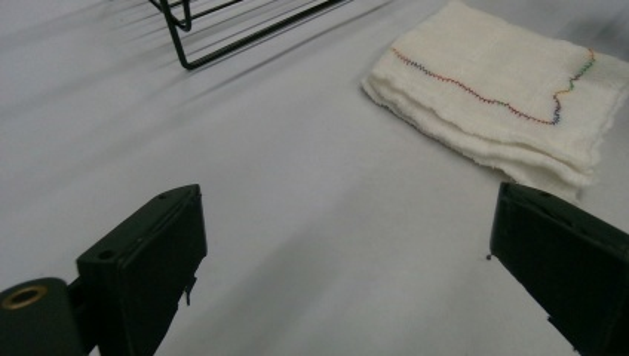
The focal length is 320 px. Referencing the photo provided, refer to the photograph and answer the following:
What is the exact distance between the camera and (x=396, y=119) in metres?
0.203

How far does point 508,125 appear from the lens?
0.188 m

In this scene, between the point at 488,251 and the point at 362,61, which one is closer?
the point at 488,251

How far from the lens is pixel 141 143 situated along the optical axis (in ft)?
0.578

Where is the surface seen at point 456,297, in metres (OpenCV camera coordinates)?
(0.064, 0.054, 0.146)

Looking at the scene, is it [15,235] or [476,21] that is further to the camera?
[476,21]

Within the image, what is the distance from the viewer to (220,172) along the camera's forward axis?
0.558 feet

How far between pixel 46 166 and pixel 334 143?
0.151 metres

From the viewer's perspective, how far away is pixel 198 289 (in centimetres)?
13.8

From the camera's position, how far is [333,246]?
6.05 inches

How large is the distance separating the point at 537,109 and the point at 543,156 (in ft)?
0.127

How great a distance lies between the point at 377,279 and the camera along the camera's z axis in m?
0.147

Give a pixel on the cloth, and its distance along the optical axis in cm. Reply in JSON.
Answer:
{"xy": [505, 95], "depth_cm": 20.0}

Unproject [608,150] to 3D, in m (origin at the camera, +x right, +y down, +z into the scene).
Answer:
(0.188, -0.018, 0.205)

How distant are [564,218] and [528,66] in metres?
0.195

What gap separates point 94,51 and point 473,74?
250 millimetres

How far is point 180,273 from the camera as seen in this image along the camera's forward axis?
0.079 metres

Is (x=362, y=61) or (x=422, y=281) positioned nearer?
(x=422, y=281)
